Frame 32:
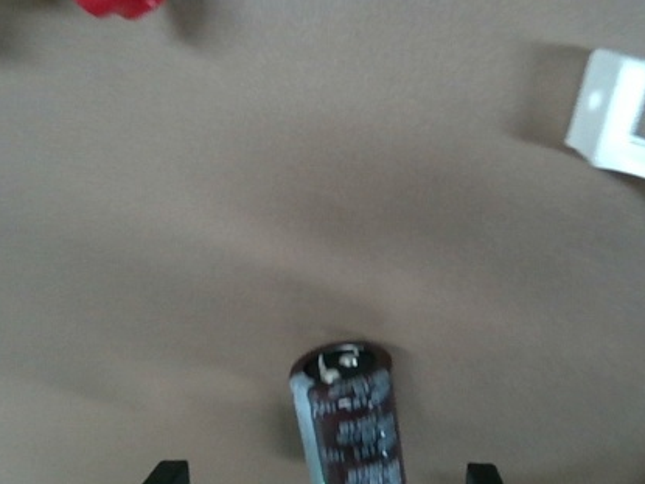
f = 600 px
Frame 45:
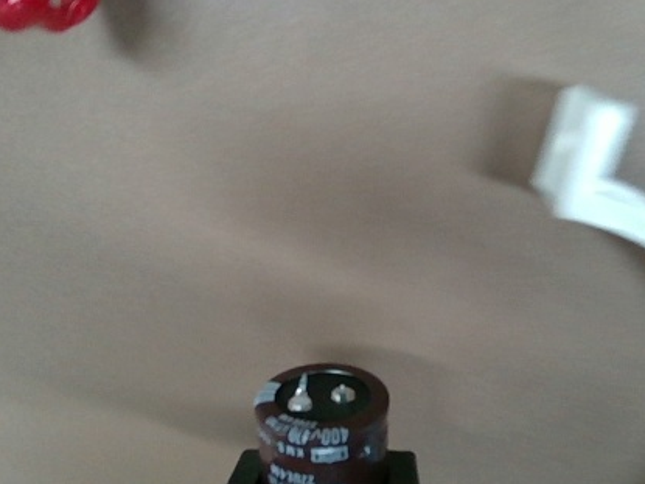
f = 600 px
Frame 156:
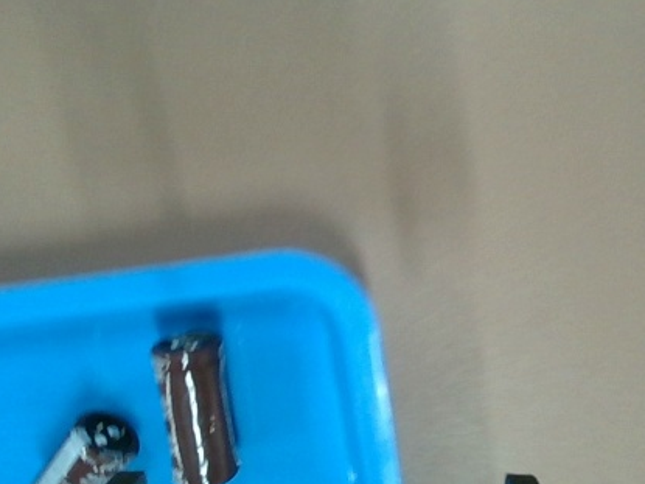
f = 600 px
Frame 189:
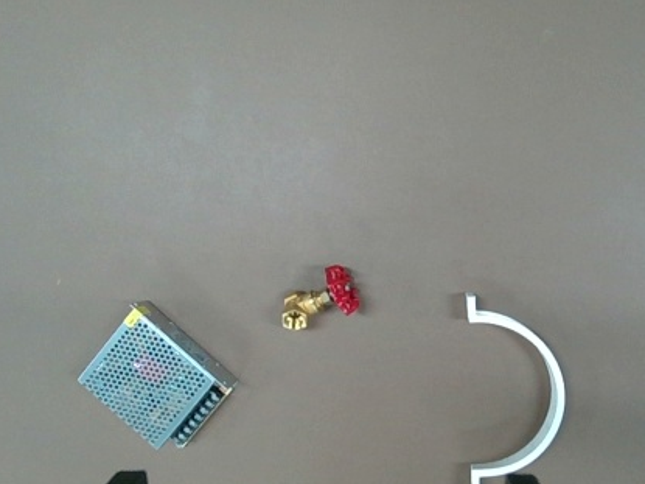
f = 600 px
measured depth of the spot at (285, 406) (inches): 24.6
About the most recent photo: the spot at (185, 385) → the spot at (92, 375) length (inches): 3.8
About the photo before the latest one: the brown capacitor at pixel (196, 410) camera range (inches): 9.6
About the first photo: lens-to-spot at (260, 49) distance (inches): 6.4
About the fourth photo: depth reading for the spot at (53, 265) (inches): 26.0
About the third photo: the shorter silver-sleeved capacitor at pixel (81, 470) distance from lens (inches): 10.5
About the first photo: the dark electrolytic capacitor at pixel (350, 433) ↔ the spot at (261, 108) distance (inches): 3.7
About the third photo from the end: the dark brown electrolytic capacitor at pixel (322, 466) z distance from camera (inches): 5.1
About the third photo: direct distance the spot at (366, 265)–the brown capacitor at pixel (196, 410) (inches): 3.6
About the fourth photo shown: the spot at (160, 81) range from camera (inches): 25.1
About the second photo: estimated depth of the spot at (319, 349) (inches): 6.8
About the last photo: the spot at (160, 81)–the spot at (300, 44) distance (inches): 5.9
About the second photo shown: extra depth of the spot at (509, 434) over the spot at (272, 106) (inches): 1.0
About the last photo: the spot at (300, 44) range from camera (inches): 24.2
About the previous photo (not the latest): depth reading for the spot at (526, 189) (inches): 9.6
